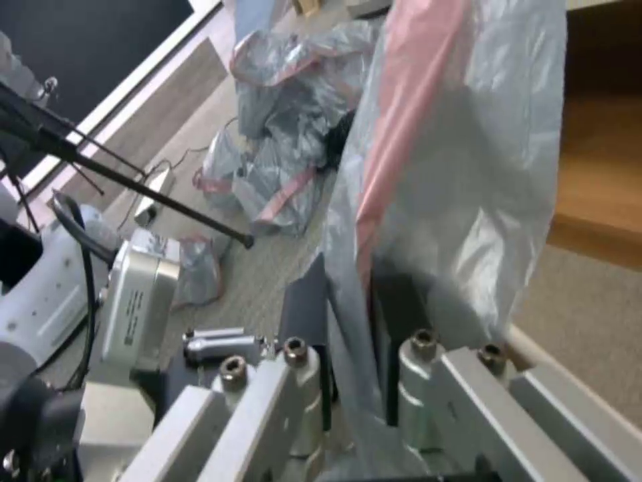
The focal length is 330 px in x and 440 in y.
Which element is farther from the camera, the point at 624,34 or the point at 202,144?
the point at 202,144

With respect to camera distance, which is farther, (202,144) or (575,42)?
(202,144)

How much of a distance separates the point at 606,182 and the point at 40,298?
1.442 meters

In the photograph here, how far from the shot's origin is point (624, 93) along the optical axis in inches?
19.12

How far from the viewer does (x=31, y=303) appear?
1028 mm

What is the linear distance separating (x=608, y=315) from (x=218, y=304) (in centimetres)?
76.6

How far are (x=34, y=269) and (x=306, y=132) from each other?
0.940 meters

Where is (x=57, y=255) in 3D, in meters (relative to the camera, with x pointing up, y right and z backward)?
(-0.028, -0.868, -1.059)

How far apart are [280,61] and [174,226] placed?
2.088ft

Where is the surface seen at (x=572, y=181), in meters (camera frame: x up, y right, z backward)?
(0.067, 0.354, -0.455)

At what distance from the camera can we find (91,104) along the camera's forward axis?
4137mm

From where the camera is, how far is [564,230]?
464mm

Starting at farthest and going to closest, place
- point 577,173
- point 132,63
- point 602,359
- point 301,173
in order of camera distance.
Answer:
1. point 132,63
2. point 301,173
3. point 577,173
4. point 602,359

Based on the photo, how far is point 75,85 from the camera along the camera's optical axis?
3.981 meters

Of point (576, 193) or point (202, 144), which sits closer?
point (576, 193)

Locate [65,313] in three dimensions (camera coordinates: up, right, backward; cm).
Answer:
(-17.6, -86.8, -109.2)

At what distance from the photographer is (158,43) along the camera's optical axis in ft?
15.230

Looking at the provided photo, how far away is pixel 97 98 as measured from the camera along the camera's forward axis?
13.773 feet

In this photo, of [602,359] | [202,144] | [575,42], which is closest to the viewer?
[602,359]

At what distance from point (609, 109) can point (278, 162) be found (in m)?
0.689

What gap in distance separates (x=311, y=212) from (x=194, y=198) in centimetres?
67.6

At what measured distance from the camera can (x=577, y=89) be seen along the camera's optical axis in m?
0.534

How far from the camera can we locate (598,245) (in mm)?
436
